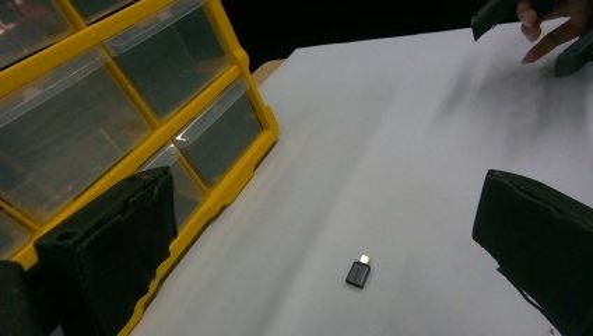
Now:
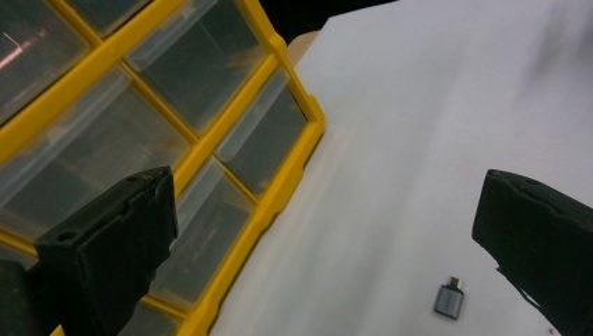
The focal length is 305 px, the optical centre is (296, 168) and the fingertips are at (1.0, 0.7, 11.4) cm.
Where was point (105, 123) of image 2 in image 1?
[76, 95]
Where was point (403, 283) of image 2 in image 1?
[324, 262]
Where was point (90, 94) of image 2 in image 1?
[67, 66]
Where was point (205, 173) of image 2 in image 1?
[161, 155]
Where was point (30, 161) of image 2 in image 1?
[3, 112]
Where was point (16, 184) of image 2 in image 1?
out of view
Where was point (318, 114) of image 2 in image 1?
[272, 123]
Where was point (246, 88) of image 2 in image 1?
[209, 90]
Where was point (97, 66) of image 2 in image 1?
[78, 45]
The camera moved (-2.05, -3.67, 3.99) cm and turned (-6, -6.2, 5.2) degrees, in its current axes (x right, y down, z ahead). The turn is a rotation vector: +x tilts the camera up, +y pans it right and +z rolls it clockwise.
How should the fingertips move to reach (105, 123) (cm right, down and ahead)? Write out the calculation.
Same point in image 1: (76, 95)
Lens distortion: small
Corrected for the turn = (76, 95) rotated by (6, 6.2, -5.2) degrees = (111, 85)
Disparity in y = 85 − 123 = -38 px
Pixels from centre = 85 − 168 = -83 px
Depth = (focal length × move down − pixels from centre × move ahead) ÷ disparity = (305 × (-3.67) − (-83) × 3.99) ÷ (-38) = (-1119.35 − (-331.17)) ÷ (-38) = -788.18 ÷ (-38) = 20.7 cm
Right of the camera ≈ -13.1 cm
Down from the camera ≈ -3.1 cm
Offset = (right, down, depth) − fingertips = (-13.1, -3.1, 20.7) − (1.0, 0.7, 11.4) = (-14.1, -3.8, 9.3) cm
Would the fingertips close on that exact spot? no
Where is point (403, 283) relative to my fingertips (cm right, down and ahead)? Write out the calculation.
Same point in image 1: (324, 262)
Lens distortion: small
Corrected for the turn = (324, 262) rotated by (6, 6.2, -5.2) degrees = (364, 225)
Disparity in y = 225 − 283 = -58 px
Pixels from centre = 225 − 168 = 57 px
Depth = (focal length × move down − pixels from centre × move ahead) ÷ disparity = (305 × (-3.67) − 57 × 3.99) ÷ (-58) = (-1119.35 − 227.43) ÷ (-58) = -1346.78 ÷ (-58) = 23.2 cm
Right of the camera = (x − centre x) × depth ÷ focal length = (403 − 296) × 23.2 ÷ 305 = 8.1 cm
Down from the camera = (y − centre y) × depth ÷ focal length = (283 − 168) × 23.2 ÷ 305 = 8.7 cm
Offset = (right, down, depth) − fingertips = (8.1, 8.7, 23.2) − (1.0, 0.7, 11.4) = (7.1, 8.0, 11.8) cm
Would the fingertips close on that exact spot? no
